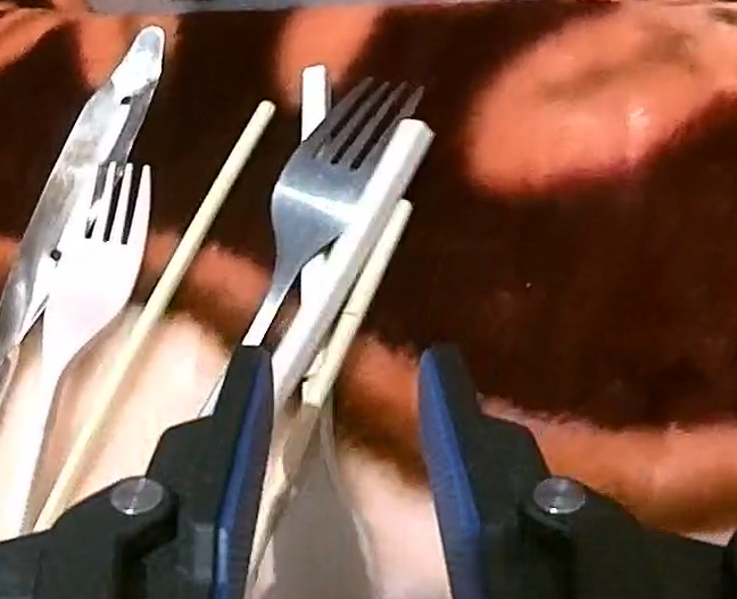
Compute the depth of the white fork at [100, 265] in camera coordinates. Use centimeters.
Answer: 18.6
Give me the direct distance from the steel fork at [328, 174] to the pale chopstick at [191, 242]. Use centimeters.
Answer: 4.1
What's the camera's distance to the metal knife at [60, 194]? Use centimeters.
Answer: 19.5
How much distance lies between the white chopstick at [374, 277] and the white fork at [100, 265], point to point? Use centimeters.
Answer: 8.1
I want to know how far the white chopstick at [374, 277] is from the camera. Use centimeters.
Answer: 16.2
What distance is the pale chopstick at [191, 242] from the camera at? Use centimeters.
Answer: 17.9
